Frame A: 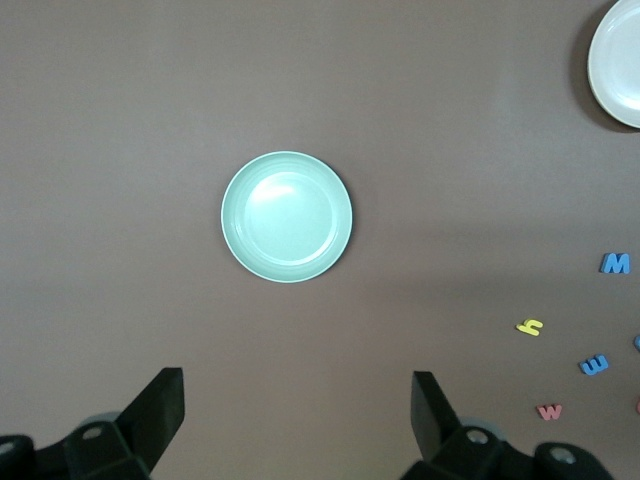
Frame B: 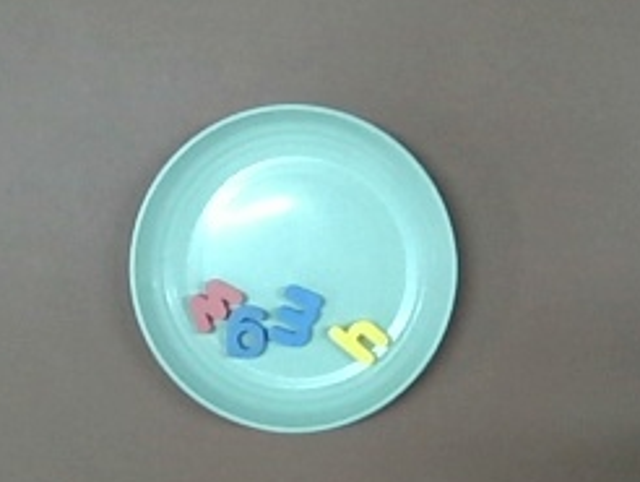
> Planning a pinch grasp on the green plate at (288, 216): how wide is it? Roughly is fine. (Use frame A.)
~8 inches.
